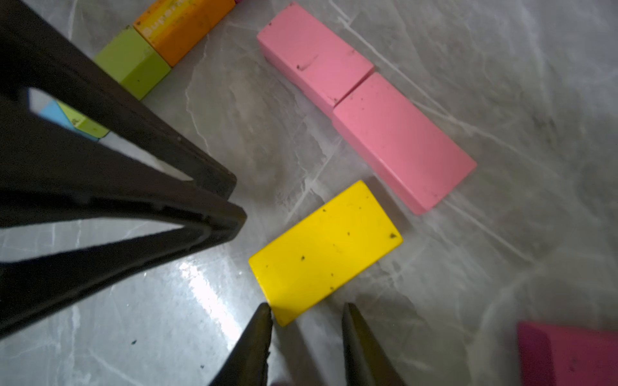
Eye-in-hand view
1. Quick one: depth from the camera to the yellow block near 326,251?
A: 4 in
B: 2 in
A
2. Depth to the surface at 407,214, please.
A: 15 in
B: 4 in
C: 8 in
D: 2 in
B
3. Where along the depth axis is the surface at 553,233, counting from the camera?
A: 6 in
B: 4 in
B
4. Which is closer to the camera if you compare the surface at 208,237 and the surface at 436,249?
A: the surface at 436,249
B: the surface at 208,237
B
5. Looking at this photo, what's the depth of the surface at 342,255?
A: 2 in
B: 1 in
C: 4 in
C
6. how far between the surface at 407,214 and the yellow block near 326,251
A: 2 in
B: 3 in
A
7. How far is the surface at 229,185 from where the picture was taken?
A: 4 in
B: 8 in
A
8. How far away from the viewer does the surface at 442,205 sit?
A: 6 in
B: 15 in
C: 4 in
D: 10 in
C
